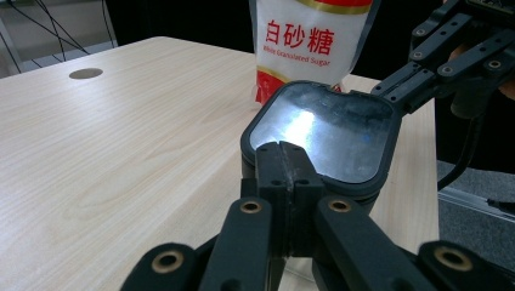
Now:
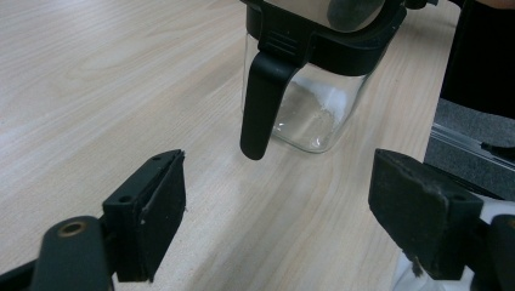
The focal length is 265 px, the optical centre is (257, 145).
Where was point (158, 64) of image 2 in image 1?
[156, 192]
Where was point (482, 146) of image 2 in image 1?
[489, 202]
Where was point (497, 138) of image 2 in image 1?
[501, 193]
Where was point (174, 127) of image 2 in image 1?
hidden
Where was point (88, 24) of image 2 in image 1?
[89, 153]
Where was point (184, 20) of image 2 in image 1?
[180, 137]
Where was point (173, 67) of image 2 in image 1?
[170, 193]
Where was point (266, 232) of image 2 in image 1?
out of view
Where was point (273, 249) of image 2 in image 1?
out of view
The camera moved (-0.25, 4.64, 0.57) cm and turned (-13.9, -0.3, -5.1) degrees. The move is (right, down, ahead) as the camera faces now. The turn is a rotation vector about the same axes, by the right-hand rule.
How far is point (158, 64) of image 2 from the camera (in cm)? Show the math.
Same point in image 1: (156, 192)
Lens distortion: small
With the camera's turn undone = (156, 192) rotated by (13.9, 0.3, 5.1) degrees = (158, 118)
Shift in y = 118 - 64 = 54 px
Pixels from centre = 118 - 145 = -27 px
Depth = (focal length × move down - pixels from centre × move ahead) / shift = (265 × 4.64 - (-27) × 0.57) / 54 = (1229.6 - (-15.39)) / 54 = 1244.99 / 54 = 23.1 cm
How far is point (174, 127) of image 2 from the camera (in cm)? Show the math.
Same point in image 1: hidden, so can't triangulate
Depth ≈ 18.6 cm
